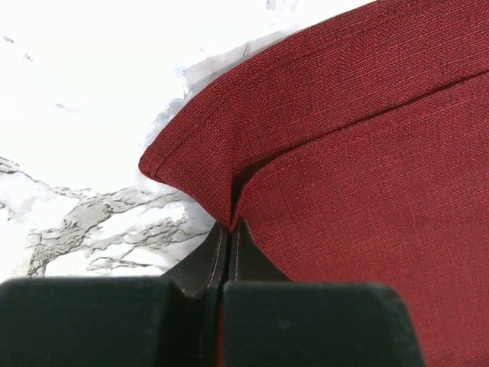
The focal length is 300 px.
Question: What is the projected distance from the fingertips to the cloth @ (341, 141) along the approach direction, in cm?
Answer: Approx. 2.2 centimeters.

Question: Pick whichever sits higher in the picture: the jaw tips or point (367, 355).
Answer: The jaw tips.

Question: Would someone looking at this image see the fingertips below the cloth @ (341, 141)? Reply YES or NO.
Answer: YES.

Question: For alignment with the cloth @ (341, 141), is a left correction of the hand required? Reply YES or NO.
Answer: NO.

